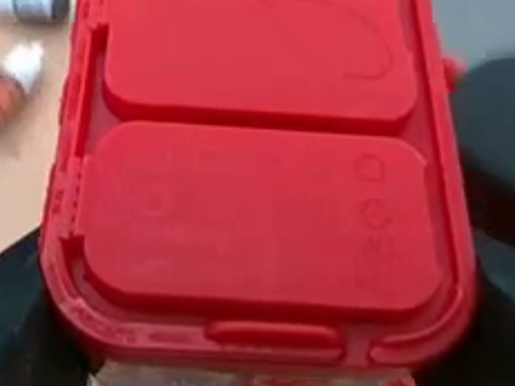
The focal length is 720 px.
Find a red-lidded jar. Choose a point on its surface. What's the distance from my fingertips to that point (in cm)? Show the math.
Where the fingertips would meet: pixel (239, 229), depth ≈ 10.9 cm
Red-lidded jar: pixel (257, 237), depth ≈ 7.5 cm
Ahead = object depth - fingertip depth = 7.5 - 10.9 = -3.4 cm
Right of the fingertips ≈ -0.1 cm
Down from the fingertips ≈ -0.5 cm
Total distance = √(ahead² + right² + down²) = √((-3.4)² + (-0.1)² + (-0.5)²) = 3.4 cm
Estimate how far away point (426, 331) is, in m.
0.074
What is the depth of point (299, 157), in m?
0.079
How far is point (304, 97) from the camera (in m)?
0.083
